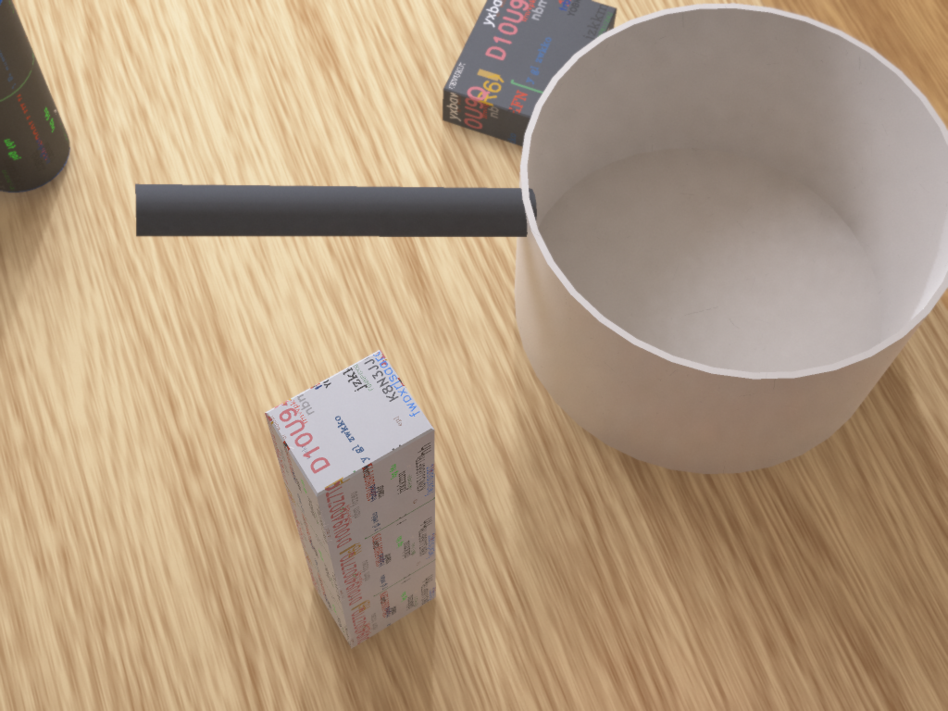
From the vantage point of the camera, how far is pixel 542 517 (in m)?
0.655

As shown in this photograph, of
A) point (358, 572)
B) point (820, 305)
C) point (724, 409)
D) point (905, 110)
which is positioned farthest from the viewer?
point (820, 305)

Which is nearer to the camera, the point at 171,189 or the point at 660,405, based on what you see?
the point at 171,189

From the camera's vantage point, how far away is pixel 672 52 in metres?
0.674

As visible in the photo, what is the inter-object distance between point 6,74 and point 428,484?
314 mm

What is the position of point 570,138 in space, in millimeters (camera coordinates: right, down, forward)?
(49, -110, 691)

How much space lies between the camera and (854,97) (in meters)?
0.667

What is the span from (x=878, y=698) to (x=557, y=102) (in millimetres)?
313

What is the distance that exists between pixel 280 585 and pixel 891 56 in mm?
1496

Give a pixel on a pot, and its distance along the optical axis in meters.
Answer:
(683, 230), 0.725 meters

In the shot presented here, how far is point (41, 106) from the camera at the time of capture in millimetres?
689

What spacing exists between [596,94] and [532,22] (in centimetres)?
9.8

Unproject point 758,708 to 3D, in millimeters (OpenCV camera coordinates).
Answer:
(129, 160, 617)

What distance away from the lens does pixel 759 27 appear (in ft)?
2.164

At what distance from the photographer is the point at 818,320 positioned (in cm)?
70.2

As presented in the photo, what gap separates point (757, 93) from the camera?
70.1 centimetres

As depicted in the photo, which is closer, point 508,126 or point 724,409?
point 724,409

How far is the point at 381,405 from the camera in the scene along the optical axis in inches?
18.16
